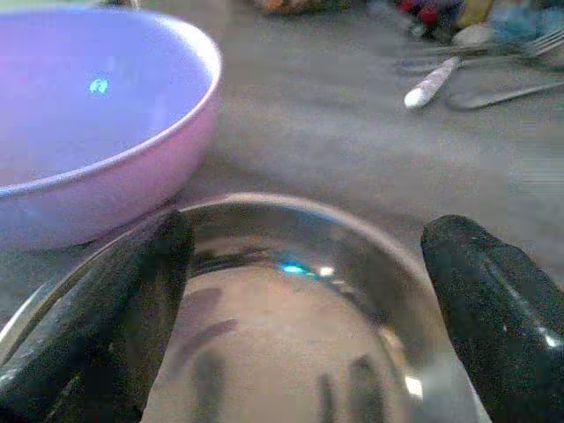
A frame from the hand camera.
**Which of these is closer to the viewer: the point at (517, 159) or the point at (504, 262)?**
the point at (504, 262)

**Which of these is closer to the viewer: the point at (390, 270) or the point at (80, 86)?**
the point at (390, 270)

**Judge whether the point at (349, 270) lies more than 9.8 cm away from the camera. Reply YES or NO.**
YES

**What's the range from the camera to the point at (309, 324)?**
13.8 cm

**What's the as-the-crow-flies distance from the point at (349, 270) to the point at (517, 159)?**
14.9 cm

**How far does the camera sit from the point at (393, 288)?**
13.6 cm

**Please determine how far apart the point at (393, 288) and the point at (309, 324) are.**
3.5 cm

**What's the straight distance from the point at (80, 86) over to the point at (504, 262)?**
20.9 cm

